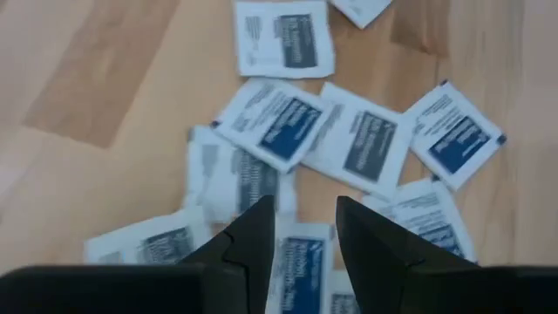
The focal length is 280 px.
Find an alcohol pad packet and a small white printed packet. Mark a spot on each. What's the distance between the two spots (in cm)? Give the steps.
Alcohol pad packet: pixel (285, 51), depth ≈ 16.7 cm
Small white printed packet: pixel (421, 208), depth ≈ 15.0 cm
Difference in the image plane ≈ 11.5 cm
Depth difference = 16.7 − 15.0 = 1.7 cm
Distance = √(difference in the image plane² + depth difference²) = √(11.5² + 1.7²) = 11.6 cm
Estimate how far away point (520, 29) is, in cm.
18.9
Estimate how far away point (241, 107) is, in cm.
15.4
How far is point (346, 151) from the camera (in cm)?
15.5
